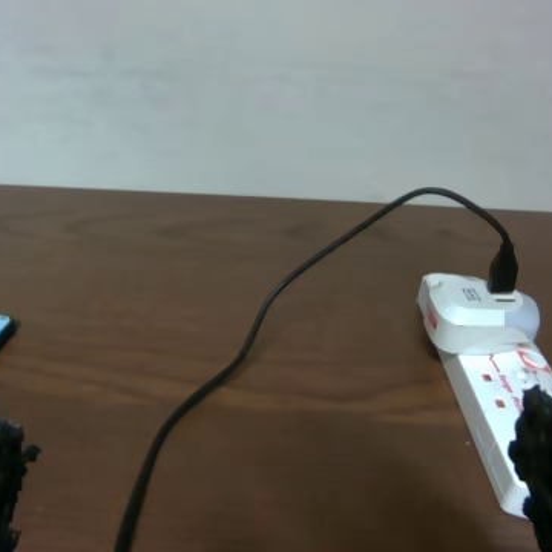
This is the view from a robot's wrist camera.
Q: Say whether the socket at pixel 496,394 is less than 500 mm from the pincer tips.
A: Yes.
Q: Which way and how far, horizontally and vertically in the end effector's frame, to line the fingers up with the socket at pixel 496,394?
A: Right: 148 mm, down: 120 mm.
